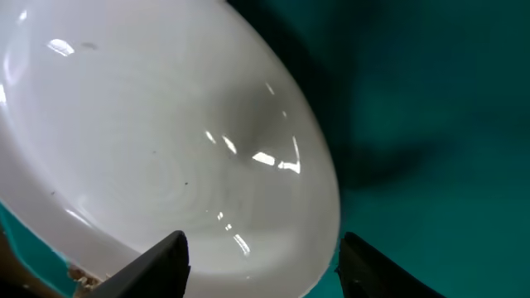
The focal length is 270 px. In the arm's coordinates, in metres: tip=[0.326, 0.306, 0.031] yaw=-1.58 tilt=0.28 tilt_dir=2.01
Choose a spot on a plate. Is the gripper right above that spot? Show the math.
Plate: pixel (162, 141)
Going straight down, the gripper lands at: (275, 204)
Offset right in the image ≈ -0.051 m
Offset up in the image ≈ 0.021 m
Image right, in the arm's axes = (cos(yaw), sin(yaw)) = (cos(-1.58), sin(-1.58)) = (-0.009, -1.000)
Image up, in the arm's axes = (-sin(yaw), cos(yaw)) = (1.000, -0.009)
Move = offset right · image right + offset up · image up = -0.051 · (-0.009, -1.000) + 0.021 · (1.000, -0.009) = (0.021, 0.051) m
Target = tip + move = (0.326, 0.306) + (0.021, 0.051) = (0.347, 0.357) m
Distance to move = √(0.021² + 0.051²) = 0.055 m
Lined up (within 0.02 m)? 0.055 ≥ 0.02, so no
